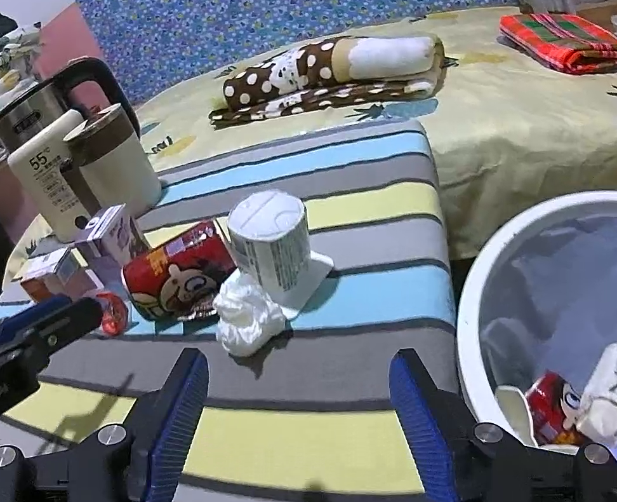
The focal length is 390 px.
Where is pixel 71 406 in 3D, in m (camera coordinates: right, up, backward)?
(-0.183, -0.120, -0.245)

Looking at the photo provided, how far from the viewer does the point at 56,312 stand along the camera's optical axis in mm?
170

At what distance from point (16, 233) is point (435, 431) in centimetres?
145.0

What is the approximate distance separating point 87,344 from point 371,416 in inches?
9.95

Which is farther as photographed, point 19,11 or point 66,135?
point 19,11

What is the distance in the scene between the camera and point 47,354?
15.2cm

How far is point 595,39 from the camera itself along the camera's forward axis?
0.586 m

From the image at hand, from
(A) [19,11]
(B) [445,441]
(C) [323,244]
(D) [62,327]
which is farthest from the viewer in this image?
(A) [19,11]

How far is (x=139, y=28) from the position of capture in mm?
1289

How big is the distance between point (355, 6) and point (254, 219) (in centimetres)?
131.2

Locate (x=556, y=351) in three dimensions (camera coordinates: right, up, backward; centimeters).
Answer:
(21.3, -8.3, -27.7)

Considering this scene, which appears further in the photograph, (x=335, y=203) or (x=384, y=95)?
(x=384, y=95)

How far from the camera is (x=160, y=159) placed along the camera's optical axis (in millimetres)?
830

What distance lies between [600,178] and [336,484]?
1.872 ft

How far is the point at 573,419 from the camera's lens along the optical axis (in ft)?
0.736

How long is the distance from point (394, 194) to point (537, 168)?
0.313 metres

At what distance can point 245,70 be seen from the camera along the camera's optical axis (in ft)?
2.603

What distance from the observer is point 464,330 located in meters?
0.197

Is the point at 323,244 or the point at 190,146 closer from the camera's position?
the point at 323,244

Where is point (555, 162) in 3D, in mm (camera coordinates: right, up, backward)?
(357, 129, -472)

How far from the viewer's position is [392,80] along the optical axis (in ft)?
2.247

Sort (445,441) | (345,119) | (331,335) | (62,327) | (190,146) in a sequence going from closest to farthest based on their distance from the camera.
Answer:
(445,441) < (62,327) < (331,335) < (345,119) < (190,146)

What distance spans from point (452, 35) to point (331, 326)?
1067 millimetres
